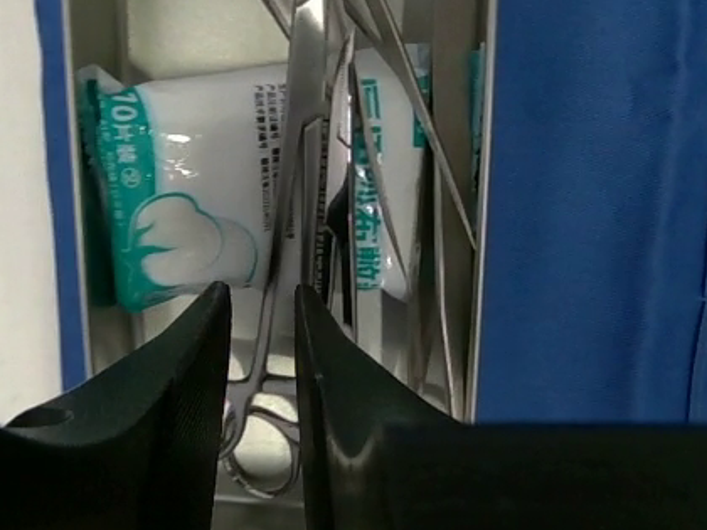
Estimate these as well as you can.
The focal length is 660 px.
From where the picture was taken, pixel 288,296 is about 151mm away.
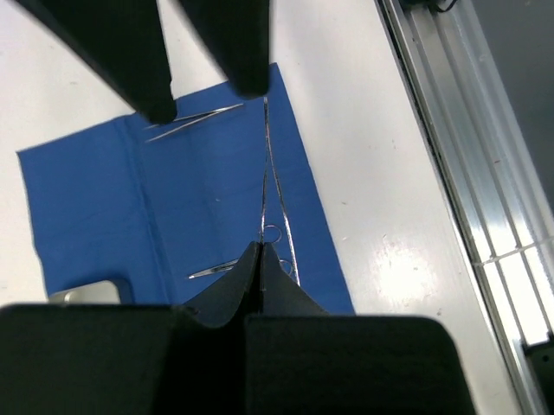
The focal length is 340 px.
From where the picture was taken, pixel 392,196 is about 391mm away.
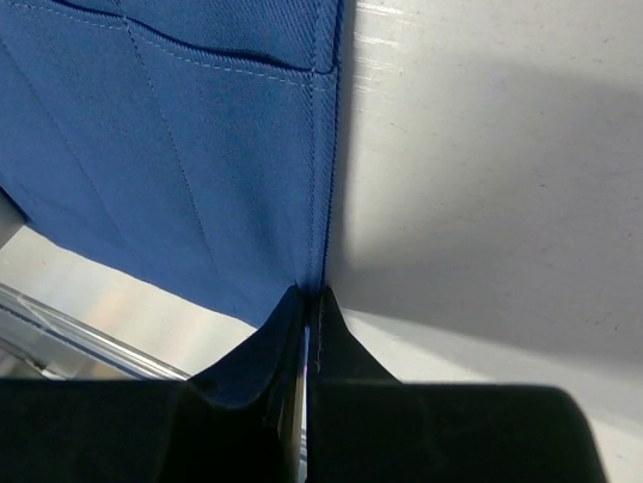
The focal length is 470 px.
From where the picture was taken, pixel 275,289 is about 159mm away.
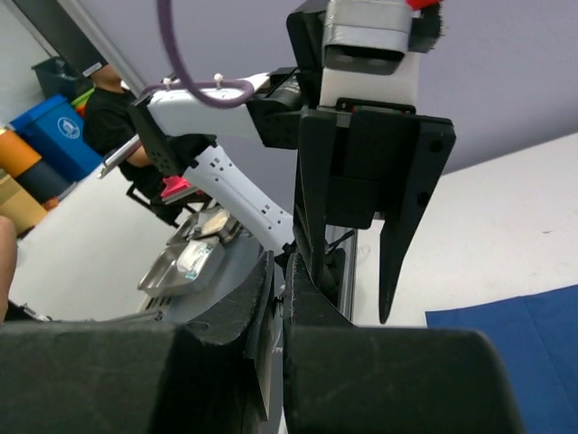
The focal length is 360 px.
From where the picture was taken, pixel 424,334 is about 33mm away.
